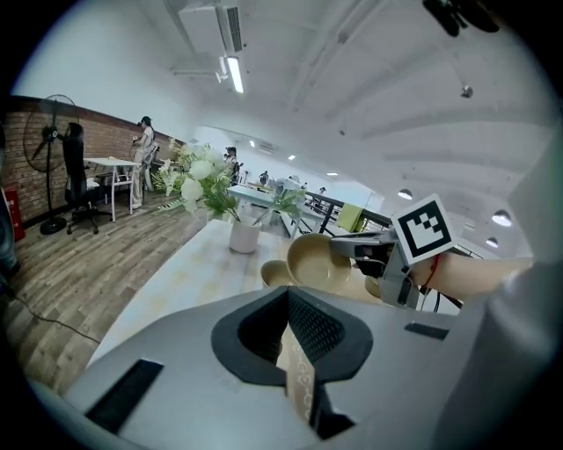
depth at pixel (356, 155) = 370.6 centimeters
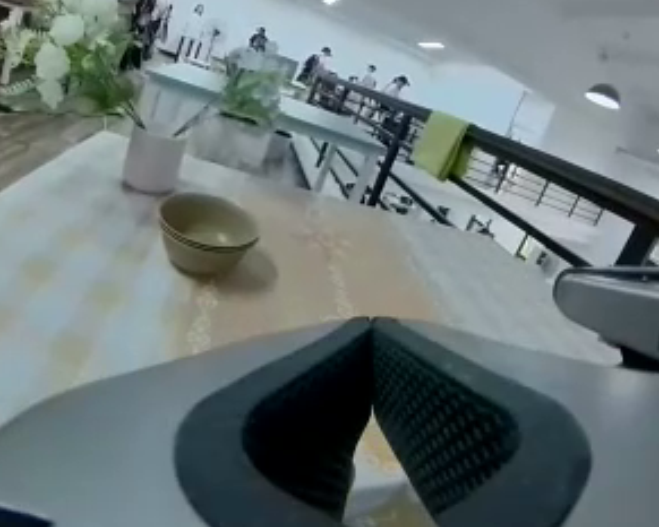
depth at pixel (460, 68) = 439.7 centimeters
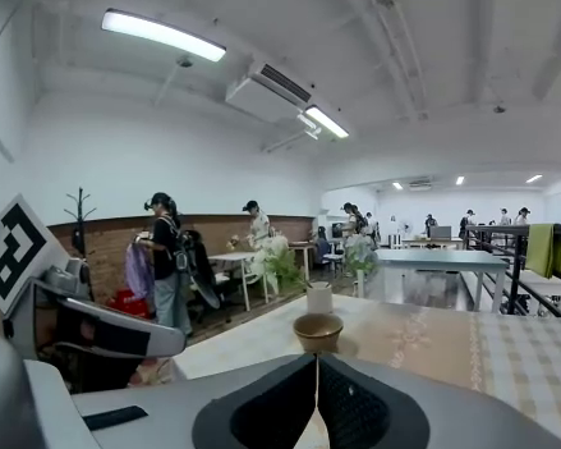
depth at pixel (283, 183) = 424.9 centimeters
